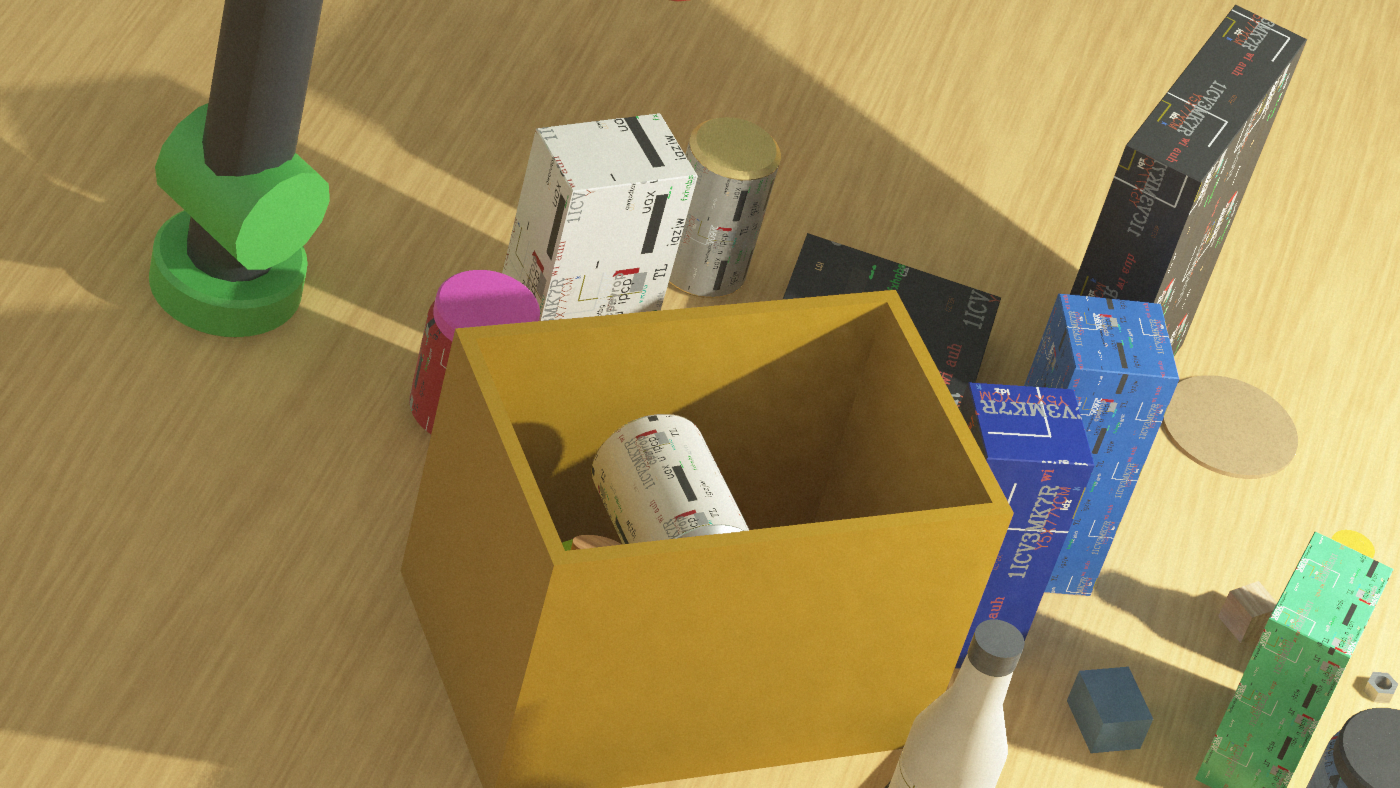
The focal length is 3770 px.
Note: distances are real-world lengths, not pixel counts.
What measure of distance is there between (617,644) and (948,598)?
22.0 cm

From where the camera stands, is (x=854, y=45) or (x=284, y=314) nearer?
(x=284, y=314)

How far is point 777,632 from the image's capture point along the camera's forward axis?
230.7 centimetres

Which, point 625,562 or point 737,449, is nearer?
point 625,562

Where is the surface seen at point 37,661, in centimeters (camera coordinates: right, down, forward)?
(-41.2, 16.6, 234.4)

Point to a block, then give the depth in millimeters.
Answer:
[1109,709], 2465 millimeters

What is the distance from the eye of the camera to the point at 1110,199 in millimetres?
2497

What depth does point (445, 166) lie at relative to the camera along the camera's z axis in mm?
2763

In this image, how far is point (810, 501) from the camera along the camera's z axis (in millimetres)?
2539

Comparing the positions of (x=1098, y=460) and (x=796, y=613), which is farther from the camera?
(x=1098, y=460)

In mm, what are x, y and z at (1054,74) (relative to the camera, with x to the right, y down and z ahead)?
(282, -254, 2999)

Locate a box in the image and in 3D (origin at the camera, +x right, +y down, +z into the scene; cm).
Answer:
(1295, 667), at (37.7, 17.3, 238.4)

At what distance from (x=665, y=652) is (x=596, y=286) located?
0.38m

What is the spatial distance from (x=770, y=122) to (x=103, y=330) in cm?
58.1

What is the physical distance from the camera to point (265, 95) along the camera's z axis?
246.4 centimetres

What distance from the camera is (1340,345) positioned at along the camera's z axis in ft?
9.29

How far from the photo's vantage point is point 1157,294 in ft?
8.28

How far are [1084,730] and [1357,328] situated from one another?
0.52 meters

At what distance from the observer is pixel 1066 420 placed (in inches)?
94.66
